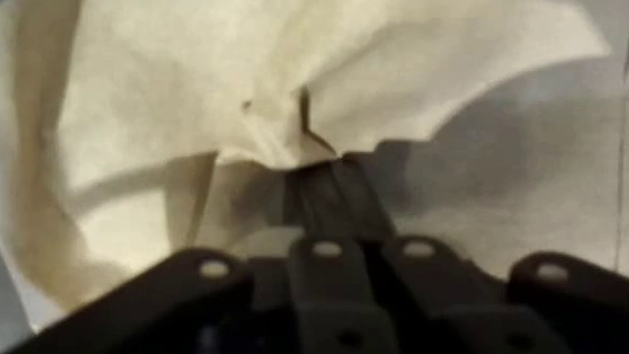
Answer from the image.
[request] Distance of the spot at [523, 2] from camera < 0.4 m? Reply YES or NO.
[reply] YES
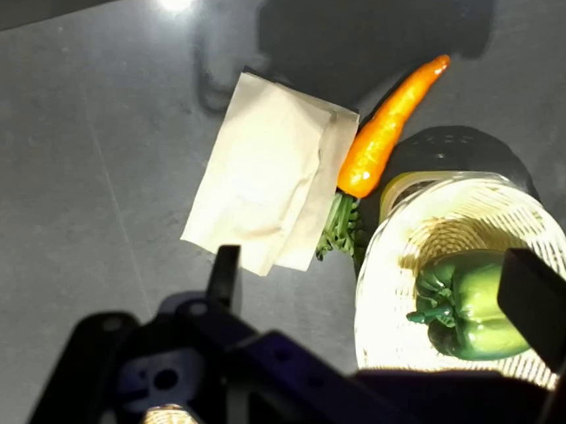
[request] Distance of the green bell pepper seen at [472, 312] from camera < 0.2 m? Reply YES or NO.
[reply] NO
